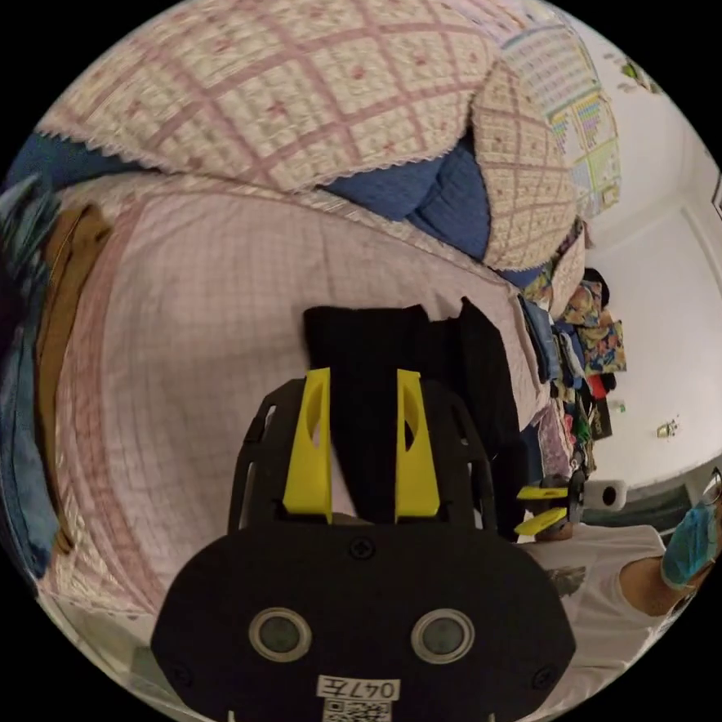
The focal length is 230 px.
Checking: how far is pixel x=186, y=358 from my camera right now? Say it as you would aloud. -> twenty-six centimetres
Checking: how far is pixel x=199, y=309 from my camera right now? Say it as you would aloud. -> twenty-nine centimetres
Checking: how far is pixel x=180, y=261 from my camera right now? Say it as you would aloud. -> twenty-nine centimetres
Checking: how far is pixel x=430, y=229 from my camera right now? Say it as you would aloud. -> eighty-two centimetres
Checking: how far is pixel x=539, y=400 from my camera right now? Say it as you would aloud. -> one hundred five centimetres
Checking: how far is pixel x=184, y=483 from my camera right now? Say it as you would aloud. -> twenty-one centimetres
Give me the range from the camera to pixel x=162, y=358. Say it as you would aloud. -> twenty-four centimetres
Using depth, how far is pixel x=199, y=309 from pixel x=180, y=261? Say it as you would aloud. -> ten centimetres
